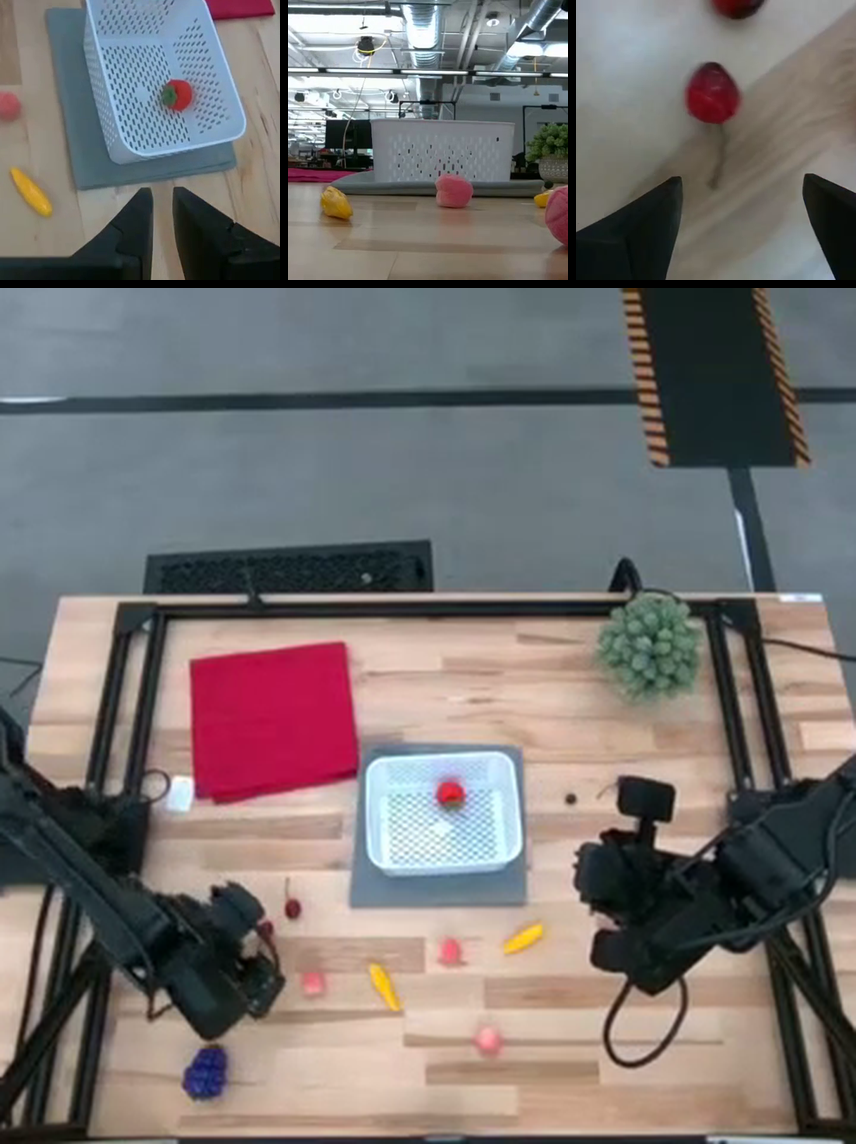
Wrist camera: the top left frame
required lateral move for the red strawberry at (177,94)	right
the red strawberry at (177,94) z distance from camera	352 millimeters
